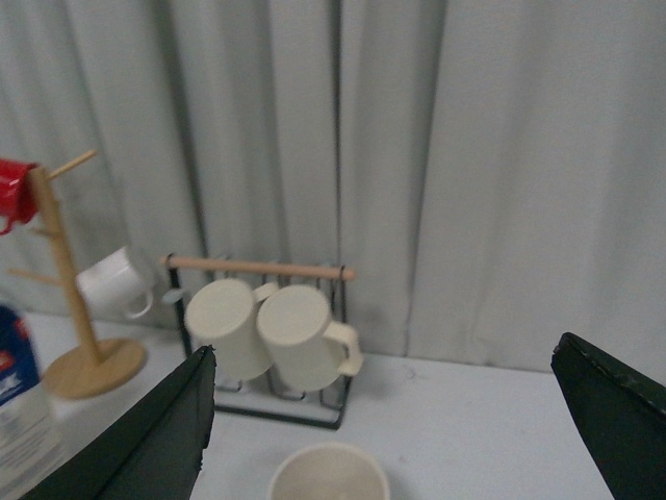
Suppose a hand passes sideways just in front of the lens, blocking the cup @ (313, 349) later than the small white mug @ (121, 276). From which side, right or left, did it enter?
left
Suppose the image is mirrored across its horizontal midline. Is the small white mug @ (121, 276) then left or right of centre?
left
